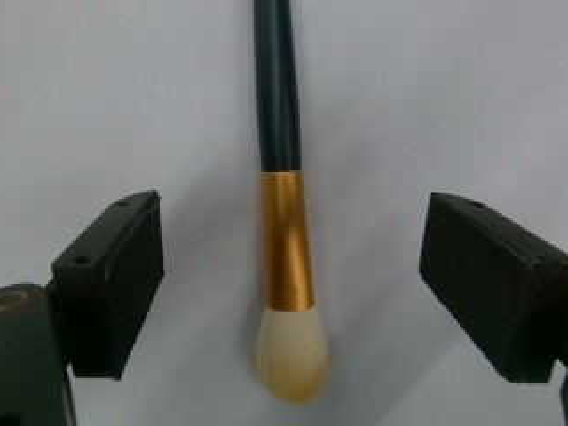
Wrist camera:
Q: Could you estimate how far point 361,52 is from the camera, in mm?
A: 127 millimetres
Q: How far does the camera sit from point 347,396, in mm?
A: 153 millimetres
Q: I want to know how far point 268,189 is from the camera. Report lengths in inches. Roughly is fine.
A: 5 inches
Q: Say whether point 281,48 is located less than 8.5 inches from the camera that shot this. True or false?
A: true
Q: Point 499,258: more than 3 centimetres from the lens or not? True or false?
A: true
